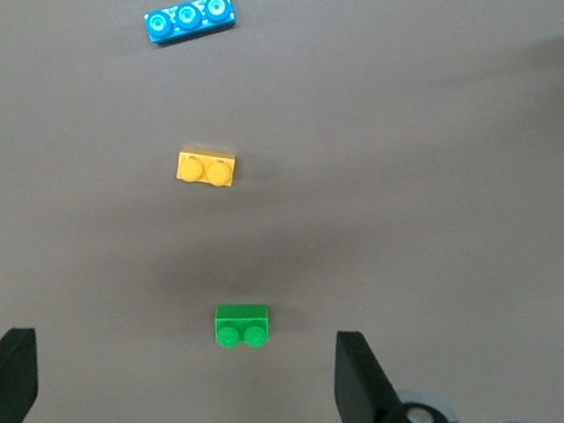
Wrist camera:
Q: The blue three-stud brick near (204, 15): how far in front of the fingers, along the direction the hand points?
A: roughly 38.6 cm
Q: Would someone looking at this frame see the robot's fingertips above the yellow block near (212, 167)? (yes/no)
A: no
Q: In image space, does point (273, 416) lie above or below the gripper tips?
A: below
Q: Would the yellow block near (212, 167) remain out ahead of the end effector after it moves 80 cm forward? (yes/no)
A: no
